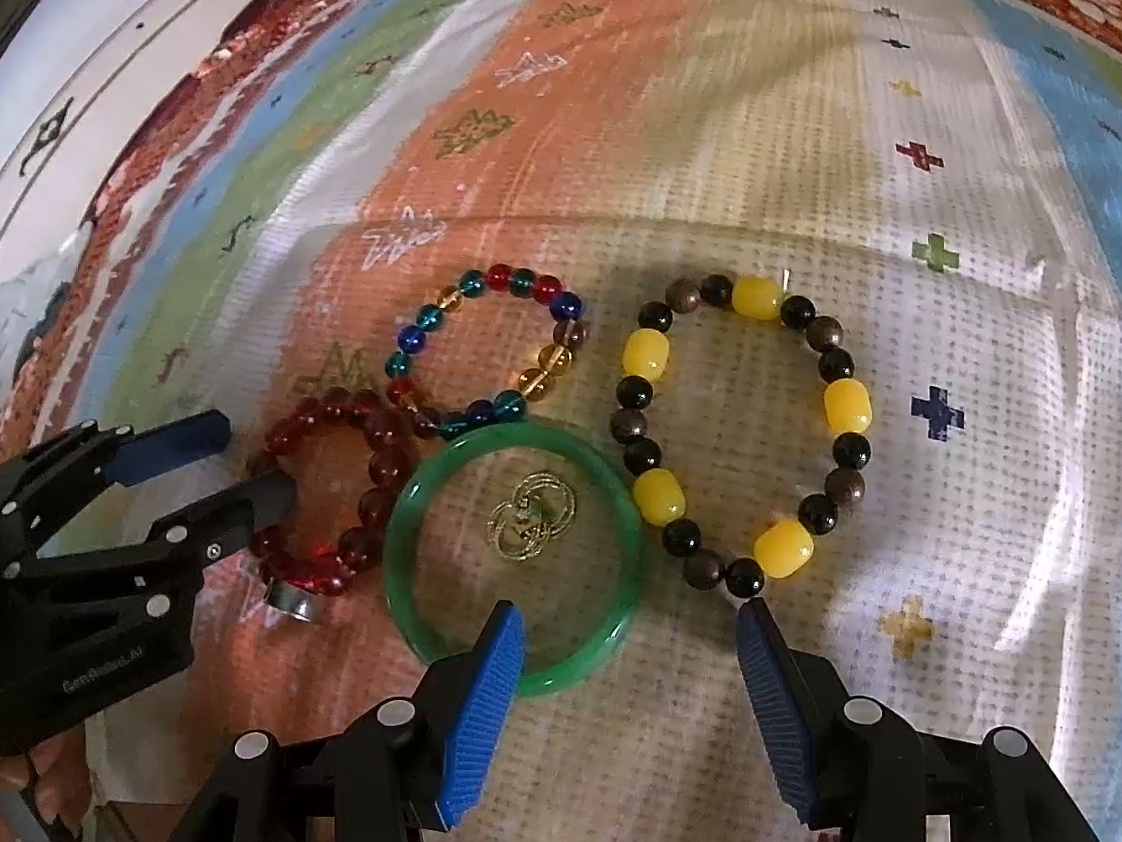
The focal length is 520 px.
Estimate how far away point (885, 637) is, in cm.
11.2
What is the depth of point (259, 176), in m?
0.216
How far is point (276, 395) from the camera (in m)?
0.160
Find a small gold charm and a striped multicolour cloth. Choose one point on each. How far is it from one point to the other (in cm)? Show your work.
Small gold charm: at (525, 515), depth ~ 13.7 cm
Striped multicolour cloth: at (1076, 552), depth ~ 10.8 cm
Offset in the image plane ~ 15.6 cm
Depth offset = 13.7 - 10.8 = 2.9 cm
Straight-line distance = sqrt(offset in the image plane**2 + depth offset**2) = sqrt(15.6**2 + 2.9**2) = 15.9 cm
